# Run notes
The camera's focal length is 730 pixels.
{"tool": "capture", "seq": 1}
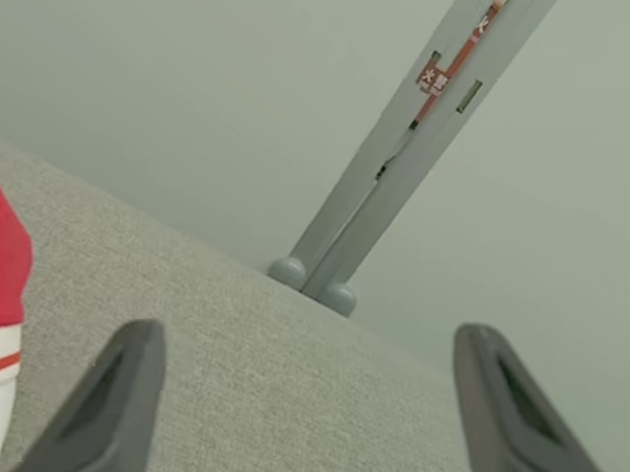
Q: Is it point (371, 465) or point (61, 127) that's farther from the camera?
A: point (61, 127)
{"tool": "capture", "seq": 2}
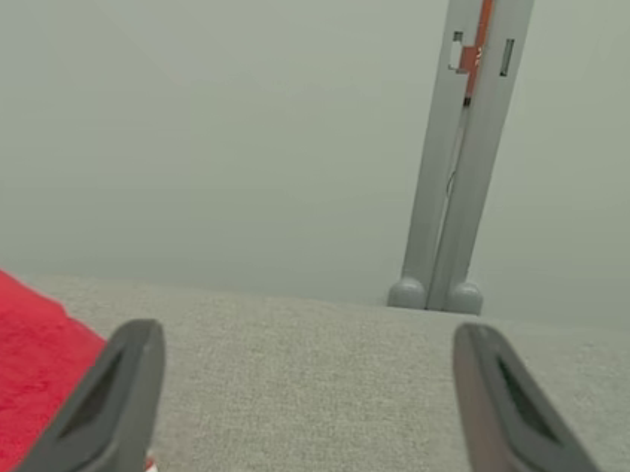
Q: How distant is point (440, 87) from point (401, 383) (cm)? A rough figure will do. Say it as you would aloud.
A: forty-one centimetres
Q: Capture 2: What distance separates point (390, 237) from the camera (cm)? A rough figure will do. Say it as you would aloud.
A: seventy-eight centimetres
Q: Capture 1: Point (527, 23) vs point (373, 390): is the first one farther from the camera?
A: yes
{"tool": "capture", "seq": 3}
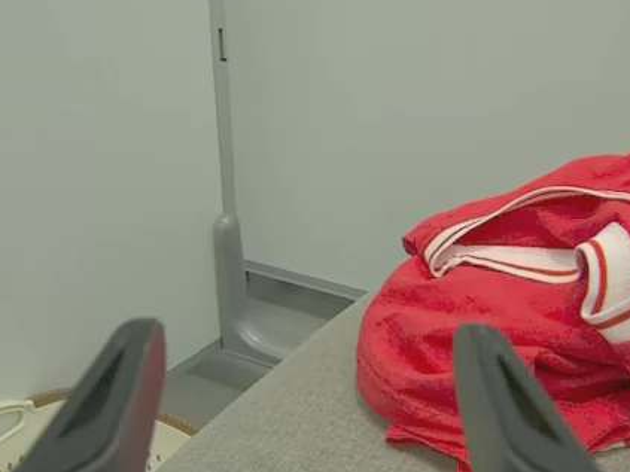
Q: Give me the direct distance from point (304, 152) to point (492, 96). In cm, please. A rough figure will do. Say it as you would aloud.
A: twenty-seven centimetres
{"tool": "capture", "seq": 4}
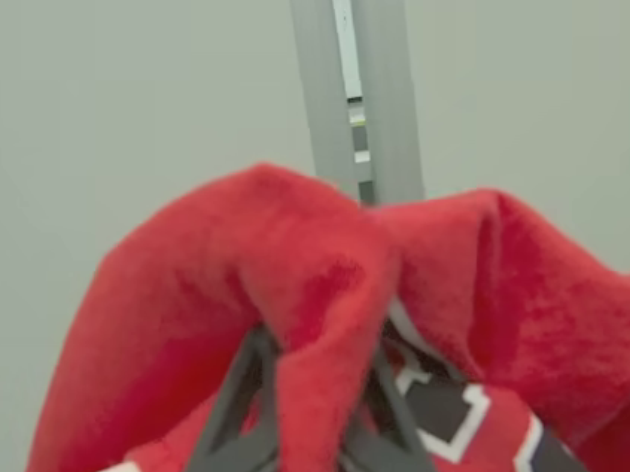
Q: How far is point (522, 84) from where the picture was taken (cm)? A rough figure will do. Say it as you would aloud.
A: fifty-six centimetres
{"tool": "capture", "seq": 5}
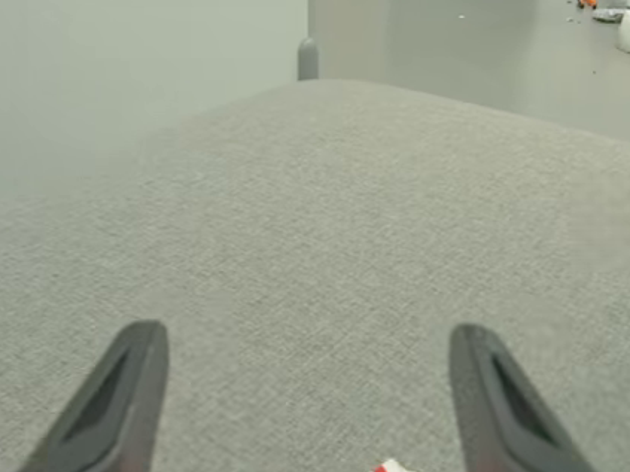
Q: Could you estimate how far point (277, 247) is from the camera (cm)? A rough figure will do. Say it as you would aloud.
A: thirty-six centimetres
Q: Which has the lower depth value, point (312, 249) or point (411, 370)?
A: point (411, 370)
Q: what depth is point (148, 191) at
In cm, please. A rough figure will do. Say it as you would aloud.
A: forty-one centimetres
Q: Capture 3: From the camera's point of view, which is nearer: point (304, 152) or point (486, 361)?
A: point (486, 361)
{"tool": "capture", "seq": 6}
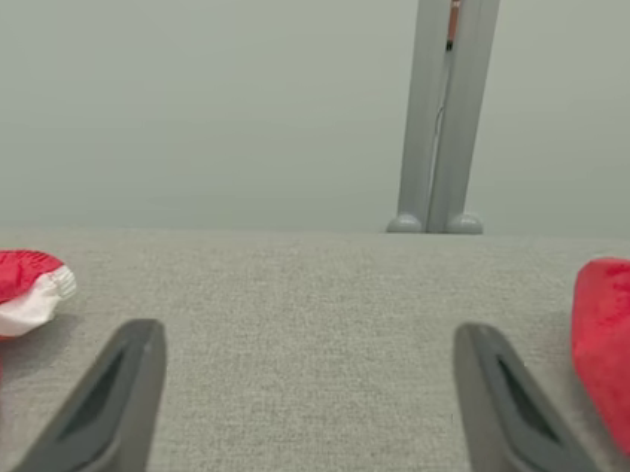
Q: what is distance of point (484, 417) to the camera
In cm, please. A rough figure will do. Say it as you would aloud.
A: nine centimetres
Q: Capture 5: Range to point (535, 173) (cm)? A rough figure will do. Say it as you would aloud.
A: forty-five centimetres
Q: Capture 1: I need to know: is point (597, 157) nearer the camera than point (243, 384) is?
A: no
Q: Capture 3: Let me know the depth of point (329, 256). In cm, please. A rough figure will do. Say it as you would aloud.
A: one hundred seven centimetres
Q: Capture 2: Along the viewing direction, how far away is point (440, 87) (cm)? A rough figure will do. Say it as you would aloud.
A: seventy-two centimetres
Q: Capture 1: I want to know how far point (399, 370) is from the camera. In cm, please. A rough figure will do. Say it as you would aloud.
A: forty-six centimetres
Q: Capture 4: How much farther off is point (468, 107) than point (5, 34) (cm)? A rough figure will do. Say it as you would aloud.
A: seven centimetres
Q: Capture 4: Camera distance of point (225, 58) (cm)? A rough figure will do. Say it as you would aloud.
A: fifty-one centimetres
